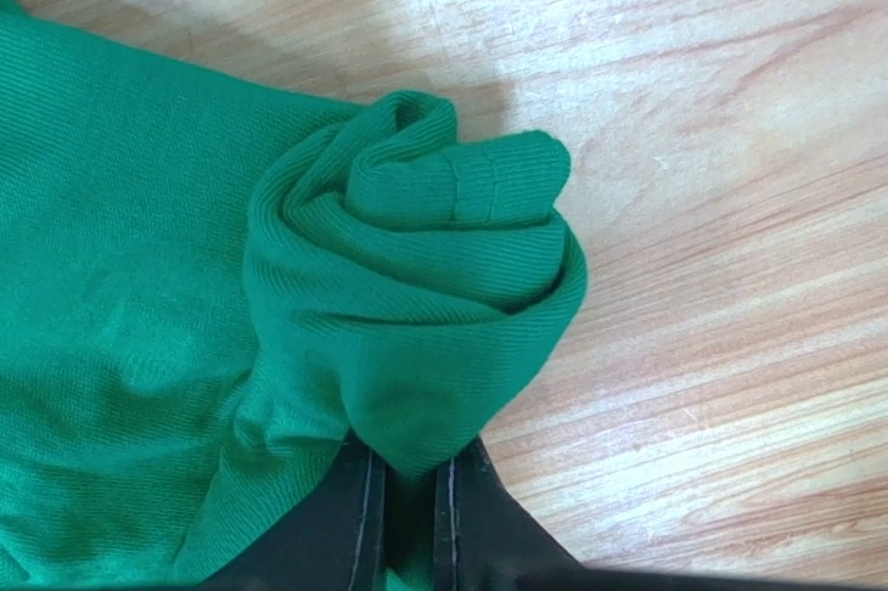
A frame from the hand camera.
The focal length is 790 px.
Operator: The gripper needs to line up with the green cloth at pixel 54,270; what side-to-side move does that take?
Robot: Just about 64 millimetres left.
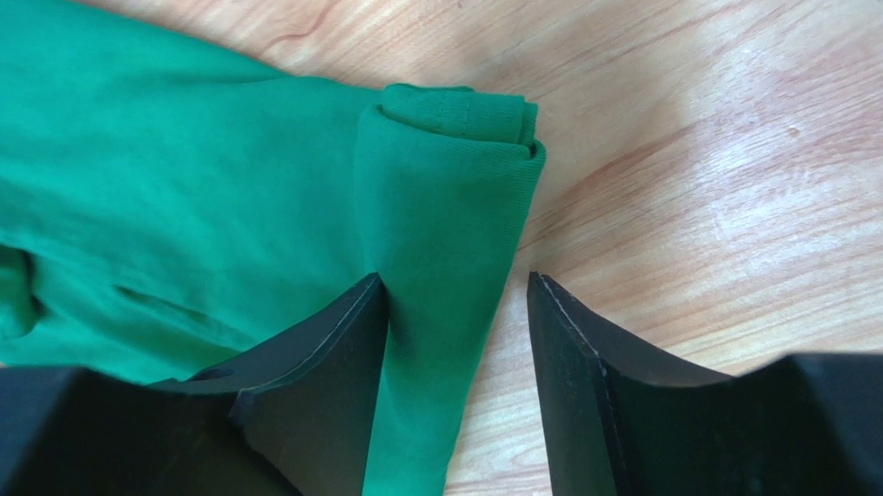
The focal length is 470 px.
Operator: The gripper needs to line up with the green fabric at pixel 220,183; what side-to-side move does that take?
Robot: Just about 89 millimetres left.
